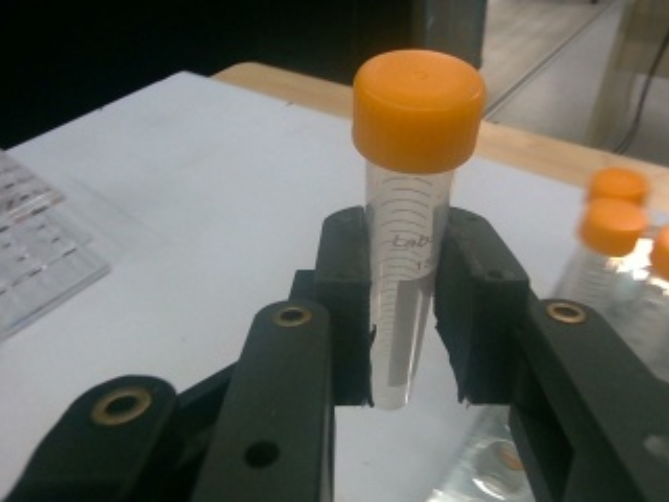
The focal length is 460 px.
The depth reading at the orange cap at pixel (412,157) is sixty-eight millimetres.
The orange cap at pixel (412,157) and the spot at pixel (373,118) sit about eight millimetres from each other.
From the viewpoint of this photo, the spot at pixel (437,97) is sixty-three millimetres away.
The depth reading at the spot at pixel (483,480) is one hundred forty-seven millimetres.
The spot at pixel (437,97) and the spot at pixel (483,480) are one hundred thirty-three millimetres apart.
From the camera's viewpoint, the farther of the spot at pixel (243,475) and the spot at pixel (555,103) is the spot at pixel (555,103).
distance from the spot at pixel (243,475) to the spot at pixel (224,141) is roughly four hundred sixty-six millimetres
